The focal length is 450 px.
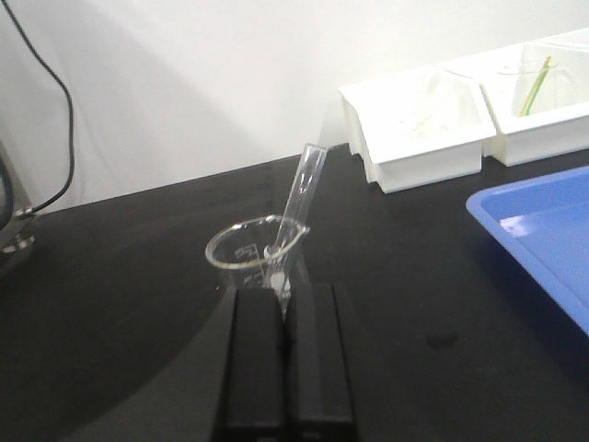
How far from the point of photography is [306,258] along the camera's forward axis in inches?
19.92

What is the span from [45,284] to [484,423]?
21.39 inches

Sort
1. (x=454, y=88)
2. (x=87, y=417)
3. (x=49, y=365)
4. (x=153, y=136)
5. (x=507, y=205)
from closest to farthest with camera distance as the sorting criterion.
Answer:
1. (x=87, y=417)
2. (x=49, y=365)
3. (x=507, y=205)
4. (x=454, y=88)
5. (x=153, y=136)

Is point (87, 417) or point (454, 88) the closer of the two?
point (87, 417)

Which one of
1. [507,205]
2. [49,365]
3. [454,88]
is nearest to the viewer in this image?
[49,365]

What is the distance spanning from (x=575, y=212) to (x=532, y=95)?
0.227m

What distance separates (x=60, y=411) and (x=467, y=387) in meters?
0.321

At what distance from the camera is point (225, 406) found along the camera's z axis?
0.244ft

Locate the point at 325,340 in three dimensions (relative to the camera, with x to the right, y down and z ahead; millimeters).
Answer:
(7, 28, 91)

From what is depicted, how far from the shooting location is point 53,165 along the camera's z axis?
84.4 centimetres

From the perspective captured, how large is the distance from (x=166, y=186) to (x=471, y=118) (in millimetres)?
546

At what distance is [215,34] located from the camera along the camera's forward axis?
2.536ft

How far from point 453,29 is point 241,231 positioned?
0.604 metres

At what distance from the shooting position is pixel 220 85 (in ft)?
2.637

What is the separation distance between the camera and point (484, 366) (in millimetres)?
321

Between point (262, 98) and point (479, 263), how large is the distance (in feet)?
1.679

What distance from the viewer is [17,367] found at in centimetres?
44.3

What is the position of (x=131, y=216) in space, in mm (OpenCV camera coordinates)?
(-265, 24, 752)

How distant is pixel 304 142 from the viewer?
0.850m

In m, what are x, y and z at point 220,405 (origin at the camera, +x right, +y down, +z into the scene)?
(-0.011, 0.032, 0.071)

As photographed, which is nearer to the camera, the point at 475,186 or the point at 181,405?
the point at 181,405

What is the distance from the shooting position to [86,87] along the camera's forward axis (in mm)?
796
